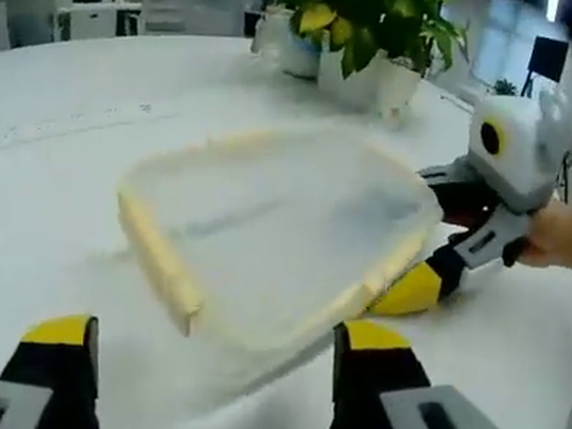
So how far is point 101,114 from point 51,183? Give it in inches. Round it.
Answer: Taking depth into account, point 101,114 and point 51,183 are 6 inches apart.
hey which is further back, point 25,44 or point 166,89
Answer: Between point 166,89 and point 25,44, the one that lies farther from the camera is point 25,44.
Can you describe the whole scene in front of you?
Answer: A clear, shallow container with yellowish strips along its rim is above a white table, and another black-and-yellow gripper is beside it on the right, with part of a person's hand behind that gripper. My own two black-and-yellow fingers show at the bottom of the view. Leafy greenery and a white pot stand at the back of the table, with a room beyond.
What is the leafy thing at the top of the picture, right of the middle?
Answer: A green plant with some yellow leaves
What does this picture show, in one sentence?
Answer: It shows a see-through container with yellowish edging over a white table, between my gripper fingers and a second gripper on the right.
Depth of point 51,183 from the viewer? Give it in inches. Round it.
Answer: Point 51,183 appears at a camera distance of 8 inches.
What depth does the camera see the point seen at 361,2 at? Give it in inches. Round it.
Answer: From the lens, the point seen at 361,2 is about 15 inches away.
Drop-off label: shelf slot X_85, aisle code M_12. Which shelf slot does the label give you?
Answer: X_85
